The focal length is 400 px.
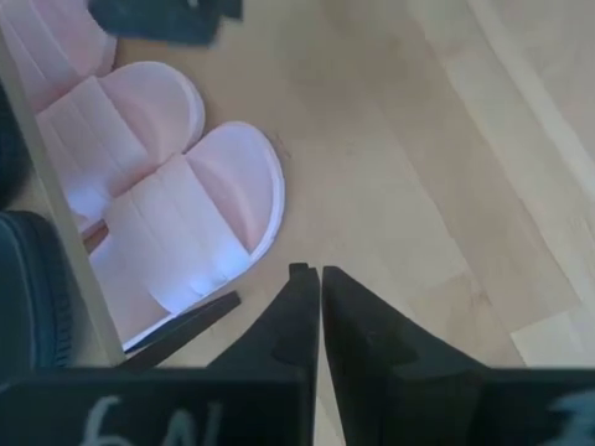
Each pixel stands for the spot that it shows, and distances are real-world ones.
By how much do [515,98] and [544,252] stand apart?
0.102 m

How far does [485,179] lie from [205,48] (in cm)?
24.1

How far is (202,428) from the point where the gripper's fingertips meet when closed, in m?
0.076

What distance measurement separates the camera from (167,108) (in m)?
0.298

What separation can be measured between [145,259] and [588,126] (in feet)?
1.049

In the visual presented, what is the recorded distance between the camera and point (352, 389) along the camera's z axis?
77mm

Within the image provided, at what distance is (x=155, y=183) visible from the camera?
0.281 metres

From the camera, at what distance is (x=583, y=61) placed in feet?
0.834

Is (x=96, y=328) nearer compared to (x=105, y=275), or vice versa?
(x=96, y=328)

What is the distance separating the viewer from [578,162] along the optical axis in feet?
0.839

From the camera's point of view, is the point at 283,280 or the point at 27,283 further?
the point at 283,280

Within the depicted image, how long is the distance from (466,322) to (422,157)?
0.385ft

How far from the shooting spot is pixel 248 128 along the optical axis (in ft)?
0.972

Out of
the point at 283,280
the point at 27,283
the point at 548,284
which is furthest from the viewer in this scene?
the point at 283,280

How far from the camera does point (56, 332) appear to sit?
0.551ft

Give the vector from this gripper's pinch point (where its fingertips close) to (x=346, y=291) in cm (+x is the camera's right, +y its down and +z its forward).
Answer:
(0.4, -0.3, -2.1)

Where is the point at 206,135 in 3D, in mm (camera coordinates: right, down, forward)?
(-76, -72, 329)

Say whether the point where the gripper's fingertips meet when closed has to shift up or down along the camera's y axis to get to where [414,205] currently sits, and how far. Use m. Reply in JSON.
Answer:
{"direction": "up", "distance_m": 0.031}

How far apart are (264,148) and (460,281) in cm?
16.7

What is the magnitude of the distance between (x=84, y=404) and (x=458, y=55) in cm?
30.3

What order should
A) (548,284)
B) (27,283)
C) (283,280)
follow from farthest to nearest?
(283,280) → (548,284) → (27,283)

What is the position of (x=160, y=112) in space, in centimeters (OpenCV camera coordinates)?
(-10.4, -8.4, 29.9)

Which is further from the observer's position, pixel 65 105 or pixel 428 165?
pixel 65 105

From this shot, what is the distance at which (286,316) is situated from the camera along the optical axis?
75 millimetres

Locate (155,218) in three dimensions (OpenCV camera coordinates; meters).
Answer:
(-0.101, -0.003, 0.280)

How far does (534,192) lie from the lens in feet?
0.863

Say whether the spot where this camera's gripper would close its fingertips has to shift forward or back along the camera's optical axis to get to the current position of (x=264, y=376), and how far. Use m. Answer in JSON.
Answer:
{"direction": "back", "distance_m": 0.075}
